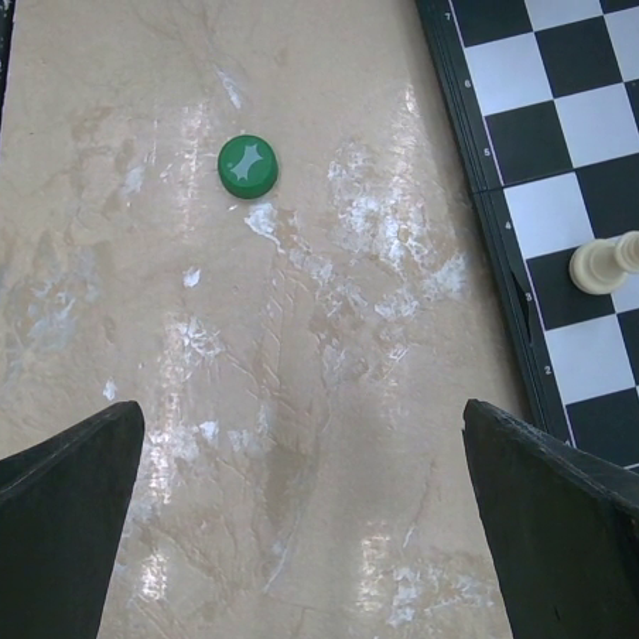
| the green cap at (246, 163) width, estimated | 2.9 centimeters |
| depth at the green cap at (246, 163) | 27.4 centimeters |
